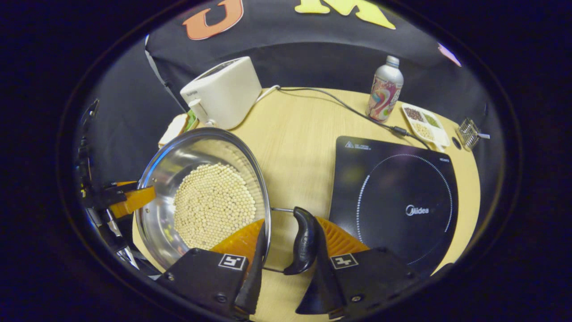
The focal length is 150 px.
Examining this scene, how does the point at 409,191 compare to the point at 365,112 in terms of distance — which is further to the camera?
the point at 365,112

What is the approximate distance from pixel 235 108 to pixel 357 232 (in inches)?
14.65

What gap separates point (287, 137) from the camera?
1.042ft

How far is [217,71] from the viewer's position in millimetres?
239

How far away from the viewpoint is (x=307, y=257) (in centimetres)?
9.1

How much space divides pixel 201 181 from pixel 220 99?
0.666 ft

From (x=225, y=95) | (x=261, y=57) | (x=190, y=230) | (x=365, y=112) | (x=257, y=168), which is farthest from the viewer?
(x=261, y=57)

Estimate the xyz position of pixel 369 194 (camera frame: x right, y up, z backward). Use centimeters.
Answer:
(11.2, -4.7, -17.3)

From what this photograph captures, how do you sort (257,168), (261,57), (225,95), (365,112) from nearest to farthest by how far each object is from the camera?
(257,168)
(225,95)
(365,112)
(261,57)

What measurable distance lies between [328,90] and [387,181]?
15.30 inches

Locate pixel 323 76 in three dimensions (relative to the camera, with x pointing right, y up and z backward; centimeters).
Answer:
(13.6, 38.7, -44.8)

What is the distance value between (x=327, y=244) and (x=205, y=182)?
0.222 m

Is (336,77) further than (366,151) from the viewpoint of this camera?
Yes

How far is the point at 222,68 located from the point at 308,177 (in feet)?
1.217

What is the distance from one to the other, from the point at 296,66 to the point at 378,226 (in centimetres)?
59.6

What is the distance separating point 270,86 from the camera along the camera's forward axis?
536 mm

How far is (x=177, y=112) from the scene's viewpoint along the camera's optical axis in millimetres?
652

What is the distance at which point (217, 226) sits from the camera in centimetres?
18.1

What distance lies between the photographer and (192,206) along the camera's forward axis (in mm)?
204

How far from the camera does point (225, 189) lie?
21.2cm

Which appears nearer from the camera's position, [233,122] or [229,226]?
[229,226]

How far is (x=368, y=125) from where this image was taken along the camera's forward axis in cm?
30.2

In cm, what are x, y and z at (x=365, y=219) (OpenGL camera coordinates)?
(10.1, -8.1, -15.6)
